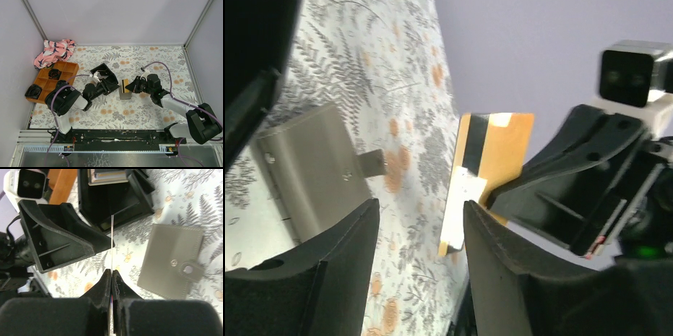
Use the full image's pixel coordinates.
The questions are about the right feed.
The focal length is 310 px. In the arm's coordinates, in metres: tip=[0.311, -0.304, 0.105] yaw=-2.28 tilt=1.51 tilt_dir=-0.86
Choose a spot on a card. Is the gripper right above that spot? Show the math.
Card: pixel (487, 170)
Going straight down, the gripper lands at: (269, 229)
Offset right in the picture: about 0.026 m
Offset up in the picture: about 0.026 m
Picture right, in the arm's axes = (cos(yaw), sin(yaw)) = (cos(-2.28), sin(-2.28)) = (-0.651, -0.759)
Picture up, in the arm's axes = (-sin(yaw), cos(yaw)) = (0.759, -0.651)
Move = offset right * picture right + offset up * picture up = 0.026 * (-0.651, -0.759) + 0.026 * (0.759, -0.651) = (0.003, -0.037) m
New position = tip + move = (0.311, -0.304) + (0.003, -0.037) = (0.314, -0.341) m
Distance to move = sqrt(0.003^2 + (-0.037)^2) = 0.037 m
Lined up (within 0.02 m)? 0.037 >= 0.02, so no
